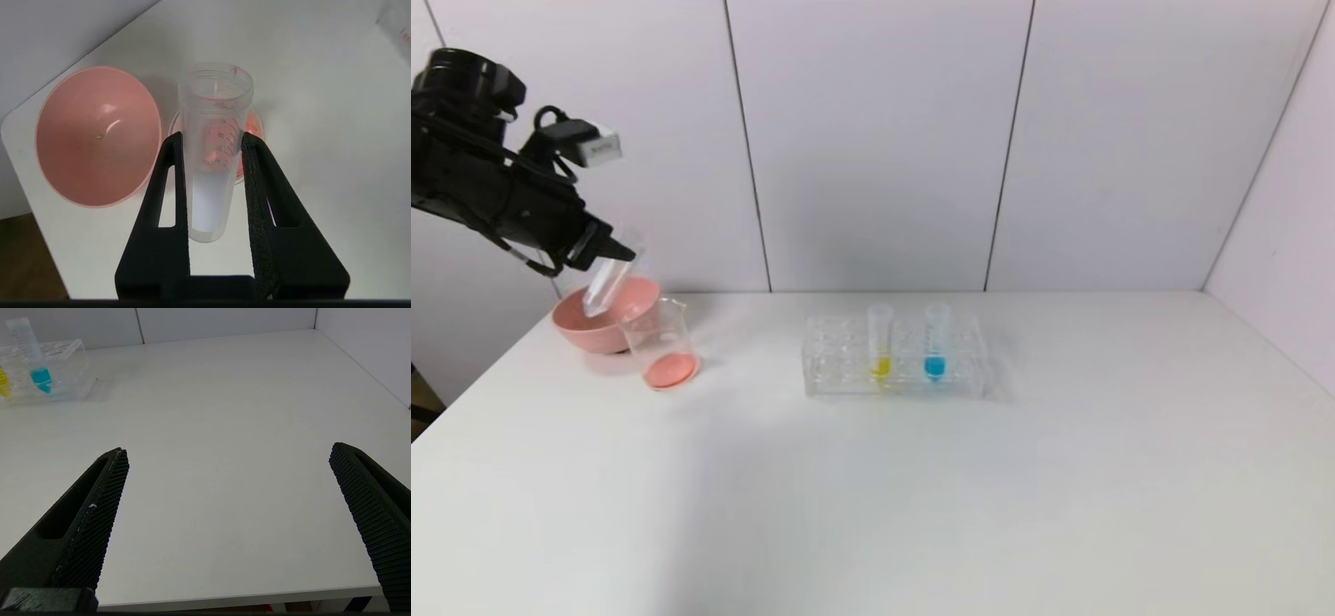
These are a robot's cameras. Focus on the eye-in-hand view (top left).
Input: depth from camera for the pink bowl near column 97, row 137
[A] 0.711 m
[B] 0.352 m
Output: [B] 0.352 m
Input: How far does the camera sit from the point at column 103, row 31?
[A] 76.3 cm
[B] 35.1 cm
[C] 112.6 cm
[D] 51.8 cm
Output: [B] 35.1 cm
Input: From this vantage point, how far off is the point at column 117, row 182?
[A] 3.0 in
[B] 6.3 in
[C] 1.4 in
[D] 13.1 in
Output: [D] 13.1 in
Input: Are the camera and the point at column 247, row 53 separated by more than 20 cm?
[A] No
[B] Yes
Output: [B] Yes
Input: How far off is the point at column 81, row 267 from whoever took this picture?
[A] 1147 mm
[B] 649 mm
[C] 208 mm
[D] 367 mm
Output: [D] 367 mm
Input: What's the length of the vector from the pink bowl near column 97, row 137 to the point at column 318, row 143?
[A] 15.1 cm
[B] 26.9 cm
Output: [B] 26.9 cm
